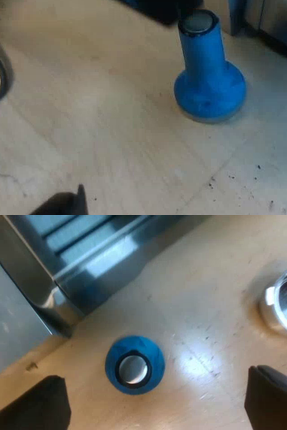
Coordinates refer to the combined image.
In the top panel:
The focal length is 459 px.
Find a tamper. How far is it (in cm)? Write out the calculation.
Position in the image: (209, 71)
Opposite edges: (210, 10), (210, 121)
Size in the image = 121 - 10 = 111 px
True size ~ 7.5 cm
Depth = focal length * true size / size in the image = 459 * 7.5 / 111 = 31.0 cm
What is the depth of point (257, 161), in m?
0.297
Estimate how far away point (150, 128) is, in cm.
32.2
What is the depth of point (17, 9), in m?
0.414
